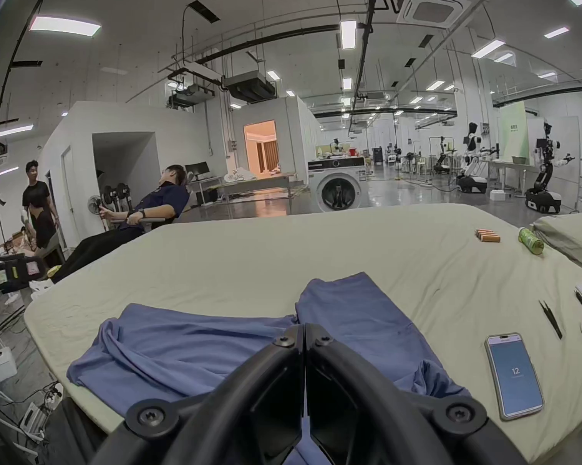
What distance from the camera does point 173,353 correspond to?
333mm

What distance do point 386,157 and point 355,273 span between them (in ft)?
25.59

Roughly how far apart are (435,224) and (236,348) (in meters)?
0.82

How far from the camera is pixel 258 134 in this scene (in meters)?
7.18

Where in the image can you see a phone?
[515,374]

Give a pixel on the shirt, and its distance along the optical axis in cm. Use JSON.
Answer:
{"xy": [194, 347], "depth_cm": 34.7}

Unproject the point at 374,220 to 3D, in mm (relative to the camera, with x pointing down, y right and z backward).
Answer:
(-51, 362, -903)

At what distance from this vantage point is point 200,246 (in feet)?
2.96

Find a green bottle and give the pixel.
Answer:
(531,240)

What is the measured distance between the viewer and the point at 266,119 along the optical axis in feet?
21.96

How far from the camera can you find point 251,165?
7.39m

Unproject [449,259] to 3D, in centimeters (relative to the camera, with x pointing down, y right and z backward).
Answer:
(7.6, 43.2, -49.2)

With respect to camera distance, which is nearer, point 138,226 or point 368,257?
point 368,257

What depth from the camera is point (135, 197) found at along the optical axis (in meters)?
5.52

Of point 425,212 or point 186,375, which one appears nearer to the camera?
point 186,375

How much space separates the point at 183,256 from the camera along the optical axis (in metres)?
0.80

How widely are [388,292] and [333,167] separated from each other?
186.6cm

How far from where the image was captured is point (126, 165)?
521.9 cm

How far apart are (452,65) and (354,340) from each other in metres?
8.36
